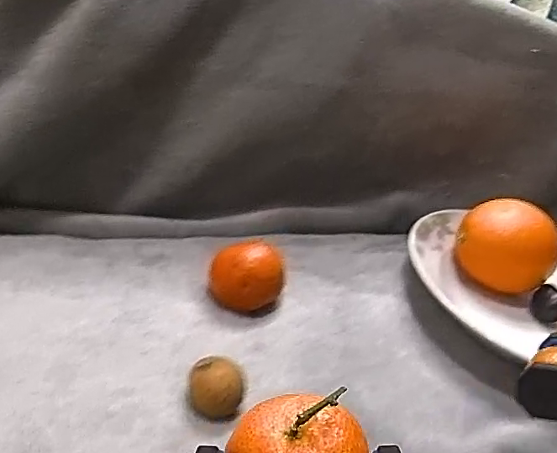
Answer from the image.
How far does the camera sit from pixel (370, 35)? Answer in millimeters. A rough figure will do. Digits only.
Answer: 301
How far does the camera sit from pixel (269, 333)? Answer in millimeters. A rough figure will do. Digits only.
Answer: 261
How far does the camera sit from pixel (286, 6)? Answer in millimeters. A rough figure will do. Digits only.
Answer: 288
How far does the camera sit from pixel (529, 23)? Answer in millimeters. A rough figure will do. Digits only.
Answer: 333
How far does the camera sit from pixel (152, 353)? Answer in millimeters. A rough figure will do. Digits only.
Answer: 234
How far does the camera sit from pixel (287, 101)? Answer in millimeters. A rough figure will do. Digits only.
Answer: 310
